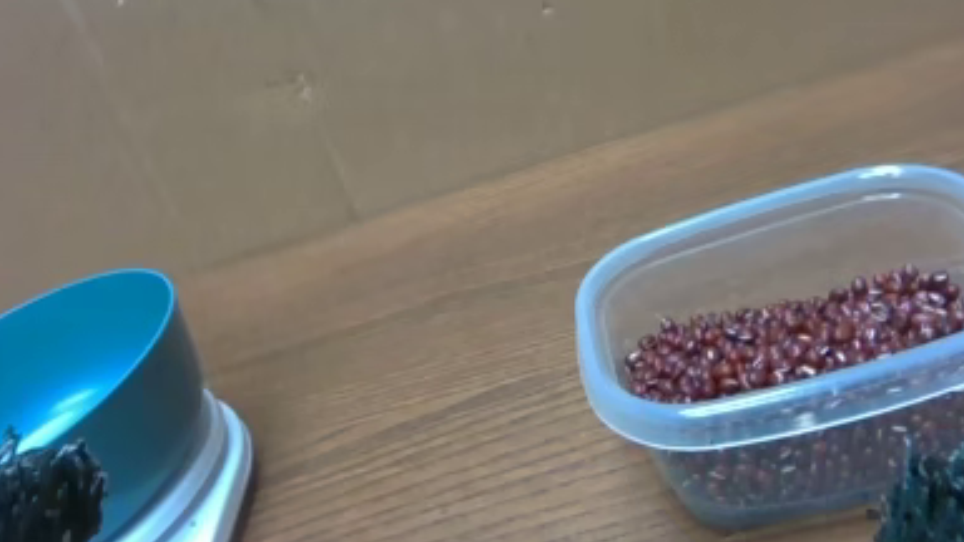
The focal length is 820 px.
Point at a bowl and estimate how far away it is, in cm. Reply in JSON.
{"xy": [792, 450], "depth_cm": 25.9}
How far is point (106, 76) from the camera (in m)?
0.613
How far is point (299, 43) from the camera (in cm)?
60.1
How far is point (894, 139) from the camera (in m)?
0.492
